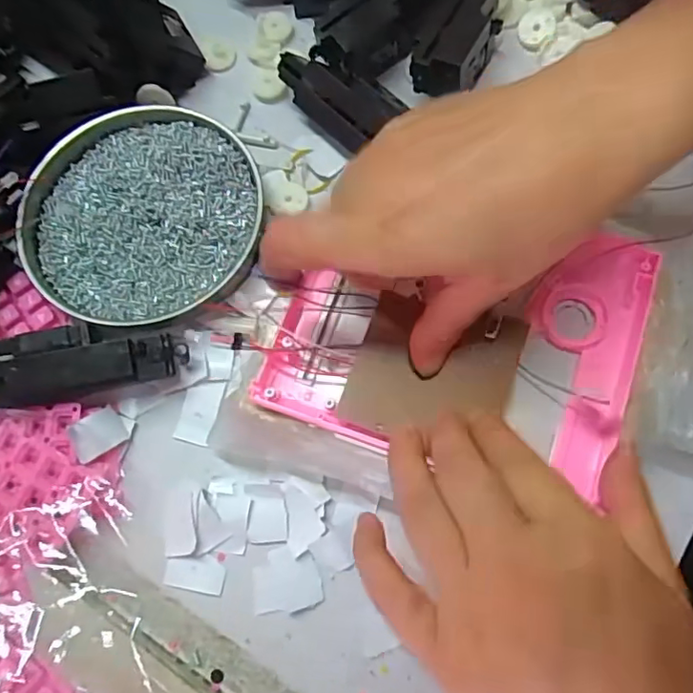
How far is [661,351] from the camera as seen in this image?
0.272 metres

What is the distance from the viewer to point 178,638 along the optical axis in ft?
0.912

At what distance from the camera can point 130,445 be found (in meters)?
0.307

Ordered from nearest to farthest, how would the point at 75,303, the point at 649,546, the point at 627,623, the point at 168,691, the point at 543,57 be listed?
the point at 627,623, the point at 649,546, the point at 168,691, the point at 75,303, the point at 543,57

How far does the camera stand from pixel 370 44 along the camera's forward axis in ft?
1.154

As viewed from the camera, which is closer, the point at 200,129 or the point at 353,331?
the point at 353,331

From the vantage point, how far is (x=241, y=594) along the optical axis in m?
0.282

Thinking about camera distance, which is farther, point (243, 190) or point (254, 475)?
point (243, 190)

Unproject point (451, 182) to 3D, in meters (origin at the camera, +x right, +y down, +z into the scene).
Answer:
(0.036, -0.057, 0.201)

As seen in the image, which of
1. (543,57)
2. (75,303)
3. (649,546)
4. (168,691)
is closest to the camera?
(649,546)

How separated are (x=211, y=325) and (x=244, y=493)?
9.5 centimetres

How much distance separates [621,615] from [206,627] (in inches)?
7.55

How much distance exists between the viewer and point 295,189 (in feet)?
1.128

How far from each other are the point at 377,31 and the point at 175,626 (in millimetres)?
345

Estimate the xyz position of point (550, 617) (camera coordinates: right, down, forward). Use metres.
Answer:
(0.062, 0.083, 0.176)

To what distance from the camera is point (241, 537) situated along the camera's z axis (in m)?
0.288

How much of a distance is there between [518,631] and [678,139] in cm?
16.9

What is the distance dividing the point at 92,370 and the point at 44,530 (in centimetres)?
7.8

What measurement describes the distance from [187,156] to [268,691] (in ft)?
0.946

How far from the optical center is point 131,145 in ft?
1.135

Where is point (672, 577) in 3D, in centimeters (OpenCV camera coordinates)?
(11.4, 8.0, 20.1)

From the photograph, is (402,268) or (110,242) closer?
(402,268)

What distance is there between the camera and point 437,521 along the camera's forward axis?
20.8cm
